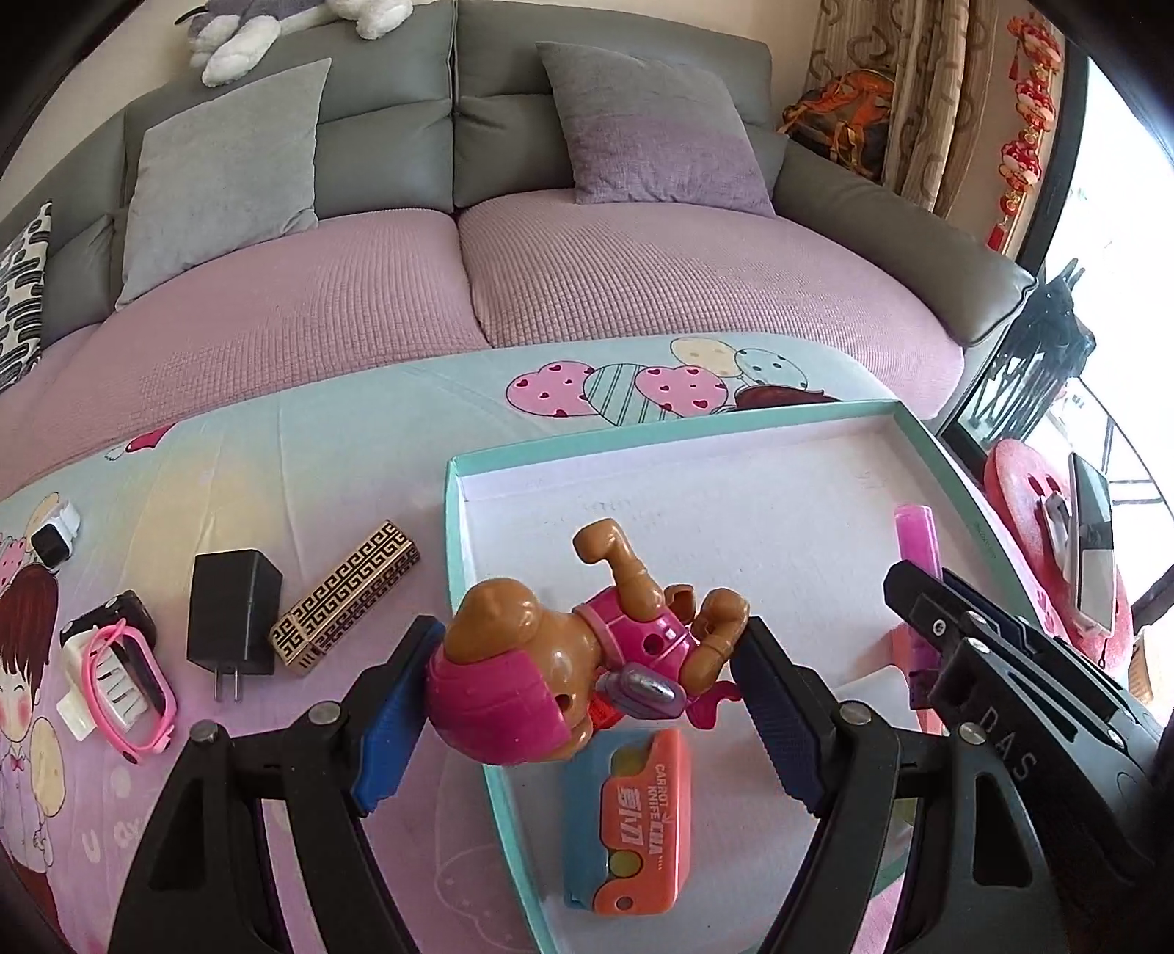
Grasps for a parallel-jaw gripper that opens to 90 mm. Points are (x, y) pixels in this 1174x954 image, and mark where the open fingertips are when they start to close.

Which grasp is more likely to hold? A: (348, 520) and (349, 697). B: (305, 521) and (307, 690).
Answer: A

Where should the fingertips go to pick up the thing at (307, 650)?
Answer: [[320, 572], [373, 631]]

